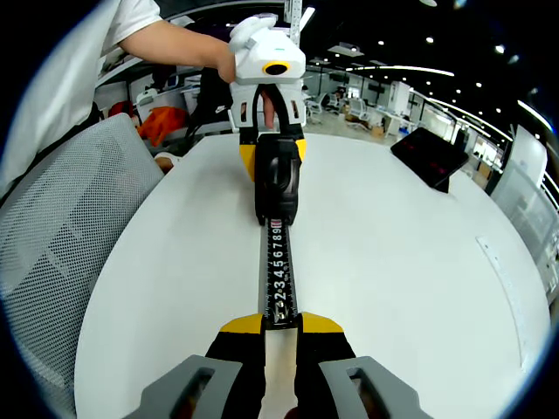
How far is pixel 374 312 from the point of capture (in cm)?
12.9

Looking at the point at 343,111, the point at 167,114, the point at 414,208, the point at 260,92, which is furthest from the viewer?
the point at 343,111

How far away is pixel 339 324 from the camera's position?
0.123 metres

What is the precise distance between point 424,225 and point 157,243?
0.353 m

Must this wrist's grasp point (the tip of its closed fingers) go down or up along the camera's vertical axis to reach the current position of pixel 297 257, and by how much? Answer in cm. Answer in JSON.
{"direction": "up", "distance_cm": 2.9}

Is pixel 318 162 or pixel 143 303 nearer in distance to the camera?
pixel 143 303

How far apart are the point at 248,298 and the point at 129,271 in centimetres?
13.1

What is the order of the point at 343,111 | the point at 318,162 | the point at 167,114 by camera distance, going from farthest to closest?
the point at 343,111 → the point at 167,114 → the point at 318,162

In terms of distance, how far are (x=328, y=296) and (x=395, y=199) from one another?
0.703 feet

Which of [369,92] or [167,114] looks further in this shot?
[369,92]

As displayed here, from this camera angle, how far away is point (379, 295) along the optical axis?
0.463ft

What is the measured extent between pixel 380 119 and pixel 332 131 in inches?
64.13

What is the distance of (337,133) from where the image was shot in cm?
305.1

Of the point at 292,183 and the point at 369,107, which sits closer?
the point at 292,183

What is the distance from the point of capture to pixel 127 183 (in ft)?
0.707

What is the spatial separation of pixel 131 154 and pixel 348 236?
0.356m

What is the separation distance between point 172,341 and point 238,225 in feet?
0.444

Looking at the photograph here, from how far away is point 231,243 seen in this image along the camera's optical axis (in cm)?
17.9

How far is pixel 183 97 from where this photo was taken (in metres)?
0.918

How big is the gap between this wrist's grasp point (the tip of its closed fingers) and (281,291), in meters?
0.012

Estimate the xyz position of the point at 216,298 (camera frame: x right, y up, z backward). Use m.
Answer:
(-0.053, -0.061, -0.134)

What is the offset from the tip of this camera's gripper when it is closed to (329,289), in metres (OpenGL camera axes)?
(0.036, 0.005, -0.021)

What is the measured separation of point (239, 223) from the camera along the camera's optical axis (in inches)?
7.94

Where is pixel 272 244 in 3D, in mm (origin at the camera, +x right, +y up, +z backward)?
(-8, -20, -162)

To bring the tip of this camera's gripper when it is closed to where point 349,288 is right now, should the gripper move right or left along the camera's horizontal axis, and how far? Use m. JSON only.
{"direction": "right", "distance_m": 0.055}

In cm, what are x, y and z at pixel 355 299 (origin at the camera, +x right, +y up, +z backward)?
(6.3, -6.6, -13.9)

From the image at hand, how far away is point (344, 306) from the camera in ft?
0.441
